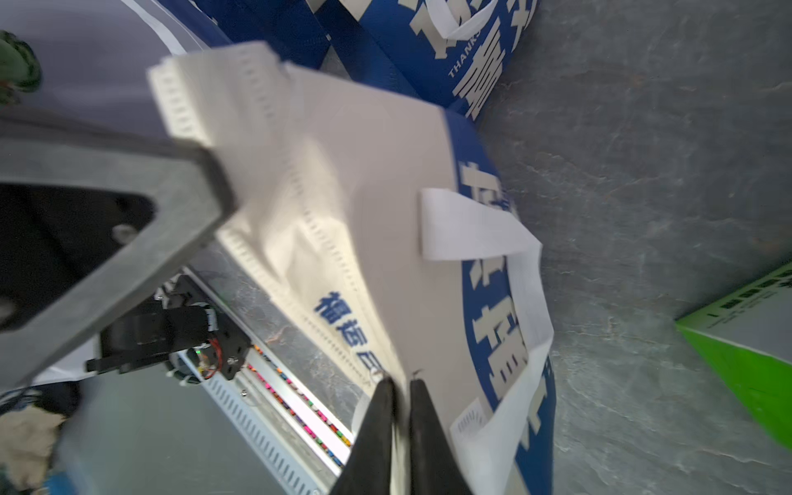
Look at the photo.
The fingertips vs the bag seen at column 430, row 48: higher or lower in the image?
Lower.
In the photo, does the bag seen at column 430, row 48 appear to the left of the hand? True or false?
False.
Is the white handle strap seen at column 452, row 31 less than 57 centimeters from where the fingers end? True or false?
True.
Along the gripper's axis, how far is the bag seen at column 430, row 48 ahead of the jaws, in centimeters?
19.1 centimeters.
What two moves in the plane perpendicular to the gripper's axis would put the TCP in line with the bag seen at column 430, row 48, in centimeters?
2.3 centimeters right / 11.6 centimeters up.
